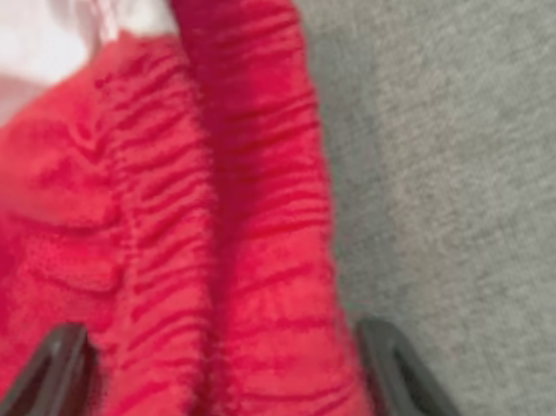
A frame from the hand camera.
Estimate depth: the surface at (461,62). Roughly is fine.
Looks like 11cm.
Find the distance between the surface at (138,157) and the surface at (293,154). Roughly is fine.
2cm or so.
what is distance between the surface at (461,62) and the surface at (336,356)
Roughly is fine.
The distance is about 5cm.
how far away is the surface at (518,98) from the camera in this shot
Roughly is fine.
About 11cm.
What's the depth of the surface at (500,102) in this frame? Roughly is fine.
That's 11cm.
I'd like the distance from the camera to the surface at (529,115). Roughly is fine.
Roughly 11cm from the viewpoint.
